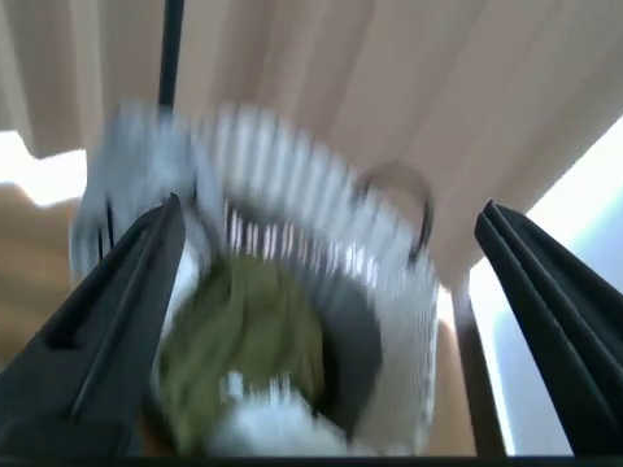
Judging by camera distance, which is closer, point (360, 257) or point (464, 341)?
point (360, 257)

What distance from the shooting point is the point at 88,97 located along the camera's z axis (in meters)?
0.854

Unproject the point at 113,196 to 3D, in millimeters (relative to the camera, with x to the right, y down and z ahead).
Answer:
(-207, -39, 432)

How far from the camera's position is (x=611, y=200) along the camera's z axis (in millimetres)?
756

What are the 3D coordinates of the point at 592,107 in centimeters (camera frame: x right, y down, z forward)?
(49.3, -22.3, 74.5)

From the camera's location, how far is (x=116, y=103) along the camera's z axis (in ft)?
2.789

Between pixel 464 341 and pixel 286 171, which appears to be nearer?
pixel 286 171

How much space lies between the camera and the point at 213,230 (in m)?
0.453

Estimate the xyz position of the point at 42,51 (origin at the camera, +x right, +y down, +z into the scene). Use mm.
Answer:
(-501, -339, 762)

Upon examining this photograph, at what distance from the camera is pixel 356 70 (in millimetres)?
822

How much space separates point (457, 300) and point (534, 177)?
0.365 m

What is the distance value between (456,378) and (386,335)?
1.479 feet

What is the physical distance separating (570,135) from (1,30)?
1.048 m

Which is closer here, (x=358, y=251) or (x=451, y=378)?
(x=358, y=251)

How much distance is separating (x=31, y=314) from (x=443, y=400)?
0.835m

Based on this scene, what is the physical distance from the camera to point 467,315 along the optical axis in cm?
102.4

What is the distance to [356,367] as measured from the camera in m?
0.651

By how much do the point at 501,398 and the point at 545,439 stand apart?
121 mm

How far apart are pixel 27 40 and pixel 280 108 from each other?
1.566ft

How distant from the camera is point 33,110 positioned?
2.764 feet

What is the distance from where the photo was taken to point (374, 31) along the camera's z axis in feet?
2.506
